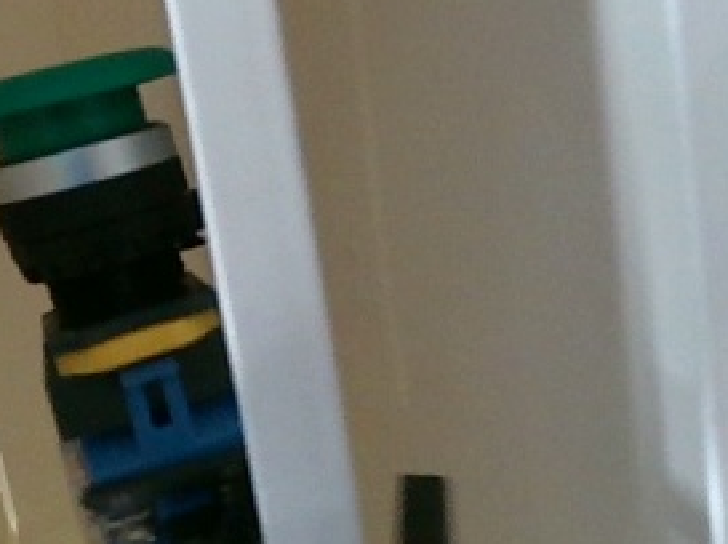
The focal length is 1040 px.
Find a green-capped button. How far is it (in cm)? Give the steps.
Position in the image: (68, 105)
Endpoints: (47, 71), (66, 148)
Size in pixels = √((66 − 47)² + (148 − 71)²) = 79 px
Real size ≈ 1.1 cm
Distance = focal length × real size ÷ size in pixels = 1040 × 1.1 ÷ 79 = 14.5 cm
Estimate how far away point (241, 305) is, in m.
0.120
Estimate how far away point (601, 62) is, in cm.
16.3
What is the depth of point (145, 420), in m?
0.138
